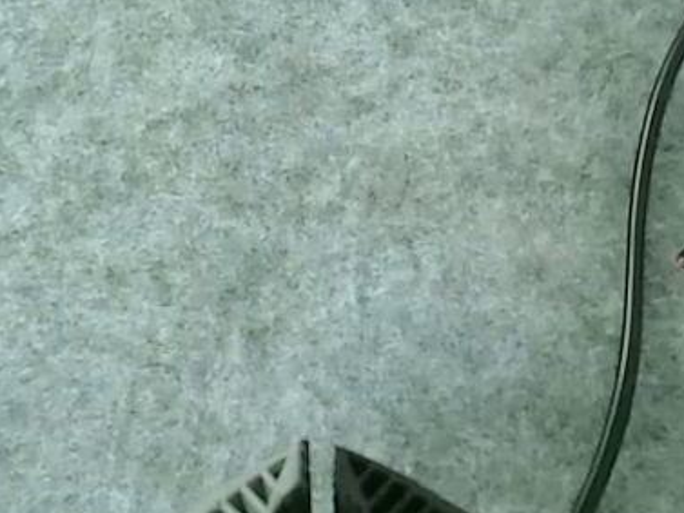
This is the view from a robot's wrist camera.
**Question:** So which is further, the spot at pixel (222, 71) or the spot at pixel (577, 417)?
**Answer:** The farther one is the spot at pixel (222, 71).

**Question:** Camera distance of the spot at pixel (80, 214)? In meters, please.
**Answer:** 0.174 m, roughly.

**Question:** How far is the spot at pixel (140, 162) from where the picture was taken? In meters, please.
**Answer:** Looks like 0.176 m.

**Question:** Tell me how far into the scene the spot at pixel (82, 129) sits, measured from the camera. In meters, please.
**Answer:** I'd estimate 0.180 m.

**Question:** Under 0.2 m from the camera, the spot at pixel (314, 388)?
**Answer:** yes

